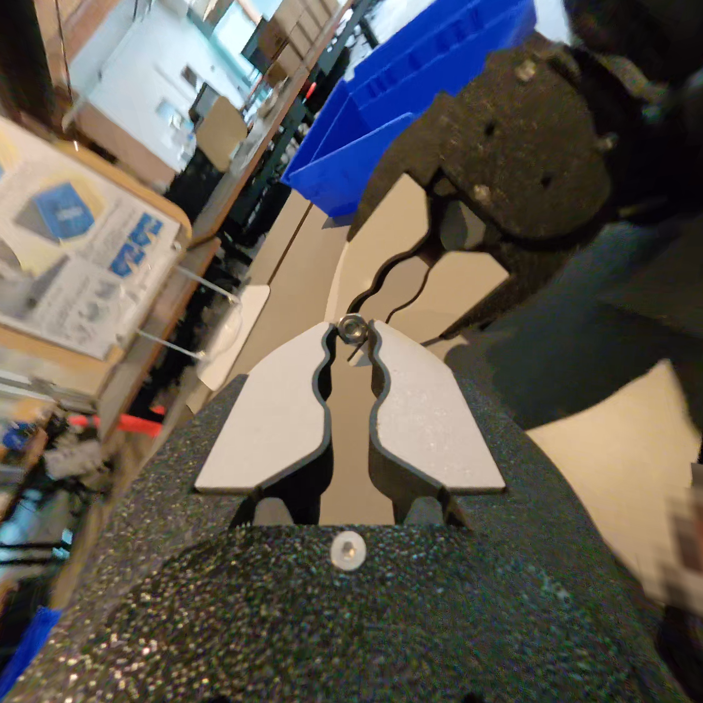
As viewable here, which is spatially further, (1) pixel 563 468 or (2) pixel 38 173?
(2) pixel 38 173

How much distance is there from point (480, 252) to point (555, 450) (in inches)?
5.08

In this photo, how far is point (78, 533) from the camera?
11.627 ft

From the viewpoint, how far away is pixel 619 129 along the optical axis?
0.338ft

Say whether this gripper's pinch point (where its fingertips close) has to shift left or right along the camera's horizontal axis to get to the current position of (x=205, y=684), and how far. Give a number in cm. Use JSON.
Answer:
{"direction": "left", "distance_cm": 1.8}

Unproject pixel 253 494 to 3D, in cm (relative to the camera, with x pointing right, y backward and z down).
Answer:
(-2.1, -6.2, 3.0)

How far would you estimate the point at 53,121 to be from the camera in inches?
169.09

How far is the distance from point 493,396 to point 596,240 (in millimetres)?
131

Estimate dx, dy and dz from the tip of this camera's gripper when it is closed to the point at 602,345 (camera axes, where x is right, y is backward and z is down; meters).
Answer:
(0.154, -0.037, 0.006)

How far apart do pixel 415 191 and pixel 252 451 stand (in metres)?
0.125

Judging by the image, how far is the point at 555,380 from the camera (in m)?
0.190

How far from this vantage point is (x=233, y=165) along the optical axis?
6.872 ft

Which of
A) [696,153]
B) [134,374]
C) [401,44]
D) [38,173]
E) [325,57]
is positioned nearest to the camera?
[696,153]

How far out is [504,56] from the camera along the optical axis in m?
0.110

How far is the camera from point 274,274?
0.611 metres

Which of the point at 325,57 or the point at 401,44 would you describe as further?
the point at 325,57

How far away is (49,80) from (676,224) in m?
5.797

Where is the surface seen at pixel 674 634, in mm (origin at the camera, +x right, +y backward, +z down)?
(133, -122, 117)

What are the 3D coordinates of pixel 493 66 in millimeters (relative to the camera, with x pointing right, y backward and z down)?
(54, -112, -108)

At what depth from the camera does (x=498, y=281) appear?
0.128m

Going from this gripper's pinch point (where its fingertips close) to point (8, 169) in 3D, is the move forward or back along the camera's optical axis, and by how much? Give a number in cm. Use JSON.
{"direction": "forward", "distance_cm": 31.9}

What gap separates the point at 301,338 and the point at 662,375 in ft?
0.628

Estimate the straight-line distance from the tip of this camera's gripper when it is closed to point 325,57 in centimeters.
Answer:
265.9

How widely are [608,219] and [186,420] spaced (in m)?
0.663

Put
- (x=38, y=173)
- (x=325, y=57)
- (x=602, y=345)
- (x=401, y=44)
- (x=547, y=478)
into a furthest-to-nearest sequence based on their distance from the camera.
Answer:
(x=325, y=57) → (x=38, y=173) → (x=401, y=44) → (x=602, y=345) → (x=547, y=478)

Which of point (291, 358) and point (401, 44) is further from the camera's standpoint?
point (401, 44)

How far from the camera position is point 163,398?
137.68 inches
